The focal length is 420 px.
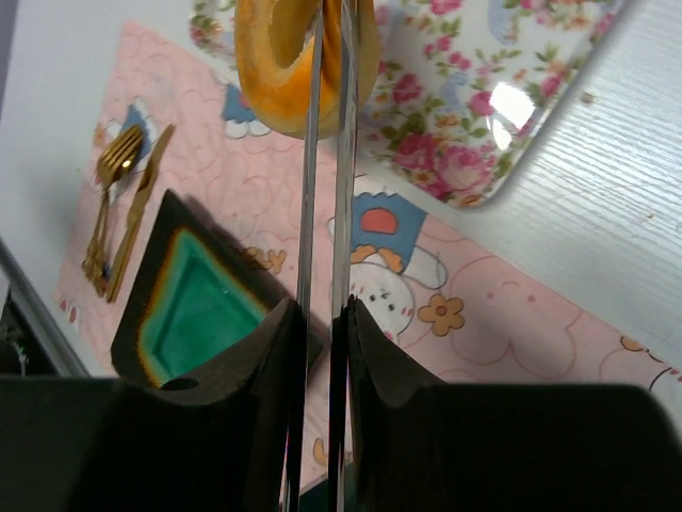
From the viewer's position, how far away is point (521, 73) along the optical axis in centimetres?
22.2

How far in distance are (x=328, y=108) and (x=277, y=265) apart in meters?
0.156

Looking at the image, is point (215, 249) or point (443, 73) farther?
point (215, 249)

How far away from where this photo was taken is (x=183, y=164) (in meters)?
0.385

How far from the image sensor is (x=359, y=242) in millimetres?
285

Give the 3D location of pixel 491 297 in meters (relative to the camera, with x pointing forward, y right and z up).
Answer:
(0.239, 0.086, -0.020)

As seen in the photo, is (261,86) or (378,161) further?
(378,161)

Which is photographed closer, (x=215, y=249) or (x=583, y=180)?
(x=583, y=180)

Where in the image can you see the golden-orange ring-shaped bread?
(266,75)

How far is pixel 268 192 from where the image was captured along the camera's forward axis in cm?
32.9

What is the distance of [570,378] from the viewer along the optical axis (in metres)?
0.219

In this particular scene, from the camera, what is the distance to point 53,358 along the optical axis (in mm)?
550

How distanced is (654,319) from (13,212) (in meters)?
0.777

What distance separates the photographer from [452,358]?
253 mm

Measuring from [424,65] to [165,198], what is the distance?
243mm

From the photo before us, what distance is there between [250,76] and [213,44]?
0.174 m

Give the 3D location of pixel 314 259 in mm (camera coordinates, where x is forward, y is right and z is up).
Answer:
(309, -20, 2)

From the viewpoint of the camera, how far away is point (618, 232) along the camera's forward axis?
0.672ft
